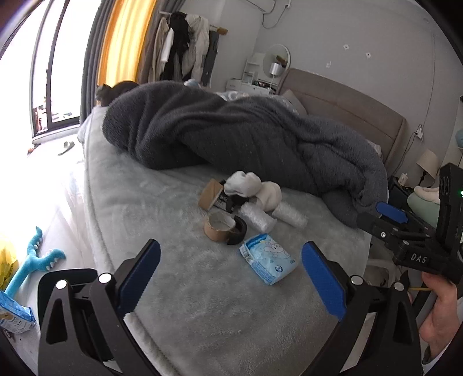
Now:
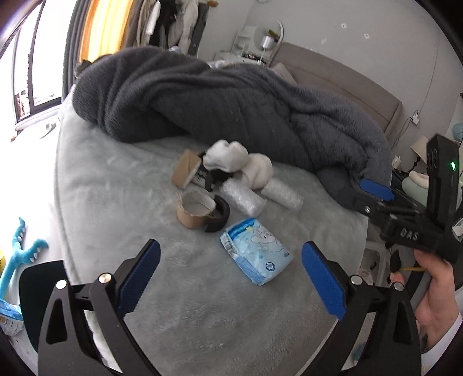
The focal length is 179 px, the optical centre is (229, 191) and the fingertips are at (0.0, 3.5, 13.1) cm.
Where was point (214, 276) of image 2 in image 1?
[234, 277]
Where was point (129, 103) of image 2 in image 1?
[159, 135]
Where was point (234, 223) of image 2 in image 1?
[250, 237]
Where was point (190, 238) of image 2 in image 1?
[216, 248]
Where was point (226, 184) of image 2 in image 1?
[244, 207]
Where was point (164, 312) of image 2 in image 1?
[194, 304]
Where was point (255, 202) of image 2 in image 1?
[267, 221]
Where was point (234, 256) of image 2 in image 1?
[250, 262]
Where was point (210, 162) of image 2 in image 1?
[229, 189]
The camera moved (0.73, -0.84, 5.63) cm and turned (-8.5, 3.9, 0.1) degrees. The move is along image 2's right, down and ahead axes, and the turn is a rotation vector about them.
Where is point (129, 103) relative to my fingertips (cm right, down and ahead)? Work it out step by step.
Same point in image 1: (159, 135)
Lens distortion: too large to triangulate
Depth by eye ≈ 23.6 cm
Right of the camera ≈ -16.8 cm
Down from the camera ≈ -14.8 cm
From the fingertips = (right, down, depth) - fingertips = (-16.8, -14.8, 23.6) - (0.0, 3.5, 13.1) = (-16.8, -18.3, 10.5) cm
Between the fingers? no
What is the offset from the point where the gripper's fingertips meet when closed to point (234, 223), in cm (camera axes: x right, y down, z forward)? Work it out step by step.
Same point in image 1: (250, 237)
Lens distortion: too large to triangulate
Depth by eye ≈ 20.5 cm
Right of the camera = (x - centre x) × depth / focal length = (234 - 229) × 20.5 / 179 = 0.6 cm
Down from the camera = (y - centre y) × depth / focal length = (223 - 191) × 20.5 / 179 = 3.7 cm
From the fingertips = (right, down, depth) - fingertips = (0.6, 3.7, 20.5) - (0.0, 3.5, 13.1) = (0.6, 0.2, 7.4) cm
Between the fingers? no
